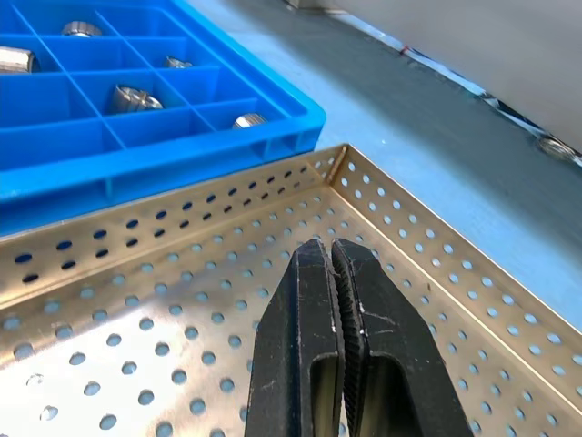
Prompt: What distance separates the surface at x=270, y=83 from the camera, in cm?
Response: approx. 25.8 cm

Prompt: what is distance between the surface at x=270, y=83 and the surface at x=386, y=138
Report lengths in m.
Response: approx. 0.144 m

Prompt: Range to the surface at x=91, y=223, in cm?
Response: approx. 15.4 cm

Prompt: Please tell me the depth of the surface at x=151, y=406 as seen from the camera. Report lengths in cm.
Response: approx. 14.2 cm

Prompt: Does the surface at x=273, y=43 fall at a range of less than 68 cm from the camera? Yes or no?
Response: yes

